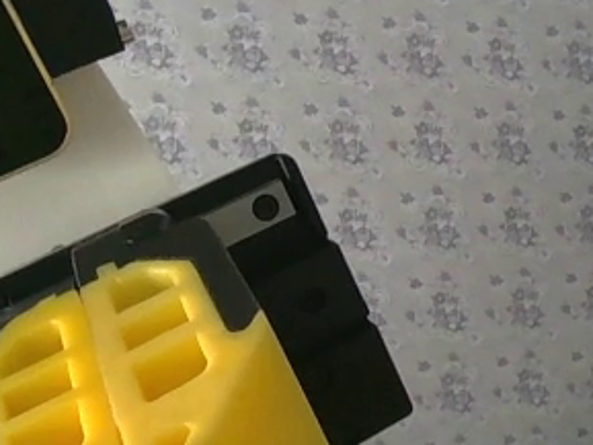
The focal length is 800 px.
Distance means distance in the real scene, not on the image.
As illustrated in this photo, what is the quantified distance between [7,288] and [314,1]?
65.8 centimetres

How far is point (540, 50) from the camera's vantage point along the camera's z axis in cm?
80.9

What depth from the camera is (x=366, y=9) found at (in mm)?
785

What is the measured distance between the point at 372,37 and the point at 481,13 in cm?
11.7

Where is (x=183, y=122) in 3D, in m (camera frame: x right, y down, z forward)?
(-0.103, -0.094, 0.772)

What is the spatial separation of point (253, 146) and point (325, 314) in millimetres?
607

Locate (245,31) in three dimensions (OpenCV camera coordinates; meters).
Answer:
(-0.047, -0.181, 0.773)

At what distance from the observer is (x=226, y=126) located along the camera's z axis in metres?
0.777

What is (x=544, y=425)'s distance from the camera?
0.843 metres

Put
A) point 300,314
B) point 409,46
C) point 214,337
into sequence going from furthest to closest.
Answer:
1. point 409,46
2. point 300,314
3. point 214,337

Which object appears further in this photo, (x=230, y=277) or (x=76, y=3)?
(x=76, y=3)

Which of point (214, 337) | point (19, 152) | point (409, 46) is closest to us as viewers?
point (214, 337)

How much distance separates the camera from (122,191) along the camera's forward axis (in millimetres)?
185

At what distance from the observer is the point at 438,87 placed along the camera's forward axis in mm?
799

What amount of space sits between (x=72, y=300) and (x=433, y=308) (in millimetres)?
698

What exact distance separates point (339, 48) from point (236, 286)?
67.9 centimetres

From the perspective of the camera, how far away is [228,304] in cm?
12.9

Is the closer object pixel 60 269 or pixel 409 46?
pixel 60 269

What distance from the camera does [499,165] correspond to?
813 millimetres

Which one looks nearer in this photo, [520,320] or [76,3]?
[76,3]

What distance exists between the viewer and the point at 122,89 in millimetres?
762

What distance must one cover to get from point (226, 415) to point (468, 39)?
2.443 feet

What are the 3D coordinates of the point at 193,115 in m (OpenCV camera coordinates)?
(-0.094, -0.100, 0.773)
